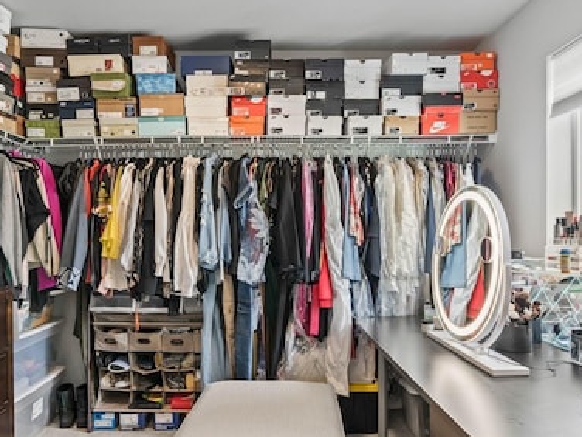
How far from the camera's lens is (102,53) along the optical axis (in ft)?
9.45

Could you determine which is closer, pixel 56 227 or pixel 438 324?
pixel 438 324

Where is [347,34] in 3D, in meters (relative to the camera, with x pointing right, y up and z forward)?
(0.36, 1.17, 3.06)

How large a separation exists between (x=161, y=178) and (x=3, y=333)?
1.15 meters

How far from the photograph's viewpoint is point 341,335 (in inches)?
107

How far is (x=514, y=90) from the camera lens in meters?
2.82

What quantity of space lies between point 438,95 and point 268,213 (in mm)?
1316

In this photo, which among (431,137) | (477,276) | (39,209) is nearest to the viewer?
(477,276)

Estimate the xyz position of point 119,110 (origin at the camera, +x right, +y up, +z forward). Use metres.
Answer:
(-1.06, 0.66, 2.90)

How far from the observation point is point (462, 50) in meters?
3.34

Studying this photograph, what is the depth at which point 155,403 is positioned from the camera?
286 cm

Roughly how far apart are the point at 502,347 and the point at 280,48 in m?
2.40

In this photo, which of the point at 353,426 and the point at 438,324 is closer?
the point at 438,324

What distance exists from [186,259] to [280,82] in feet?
4.08

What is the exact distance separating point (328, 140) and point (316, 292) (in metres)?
1.01

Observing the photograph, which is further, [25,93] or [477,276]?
[25,93]

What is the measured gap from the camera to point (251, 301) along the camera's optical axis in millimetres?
2726

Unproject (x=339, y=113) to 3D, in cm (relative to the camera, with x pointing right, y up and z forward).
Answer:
(30, 66, 299)

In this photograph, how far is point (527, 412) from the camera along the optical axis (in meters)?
1.10

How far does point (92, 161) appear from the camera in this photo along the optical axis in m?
2.91

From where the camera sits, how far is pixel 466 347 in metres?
1.66

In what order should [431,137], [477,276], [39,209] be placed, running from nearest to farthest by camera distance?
[477,276], [39,209], [431,137]

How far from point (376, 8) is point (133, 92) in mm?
1559
